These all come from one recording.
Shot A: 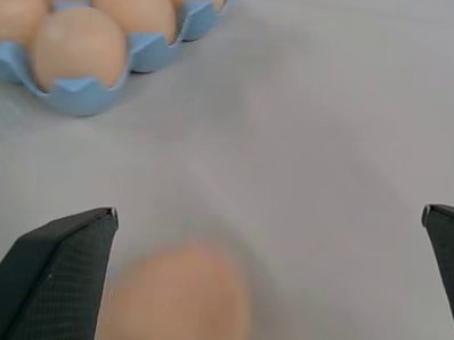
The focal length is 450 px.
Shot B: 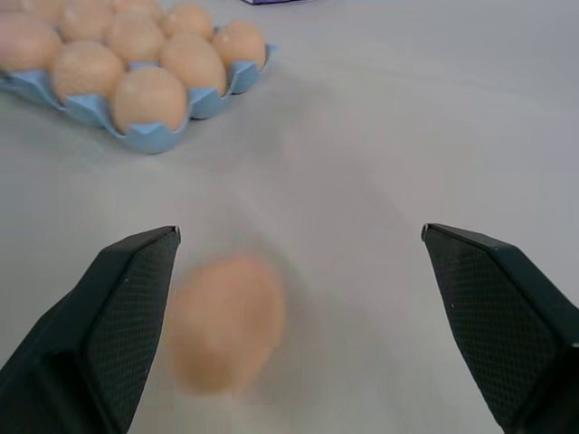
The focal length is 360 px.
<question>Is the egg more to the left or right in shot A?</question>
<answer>Left.</answer>
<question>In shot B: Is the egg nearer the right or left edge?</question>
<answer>Left.</answer>
